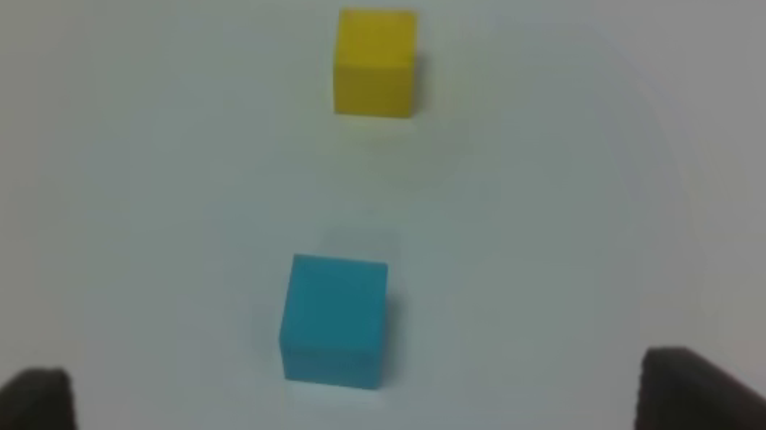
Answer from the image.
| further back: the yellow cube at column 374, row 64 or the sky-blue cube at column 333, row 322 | yellow cube |
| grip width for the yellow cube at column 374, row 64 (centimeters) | 3.9 |
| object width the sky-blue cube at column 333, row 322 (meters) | 0.040 |
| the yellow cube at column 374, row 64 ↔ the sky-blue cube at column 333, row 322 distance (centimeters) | 14.5 |
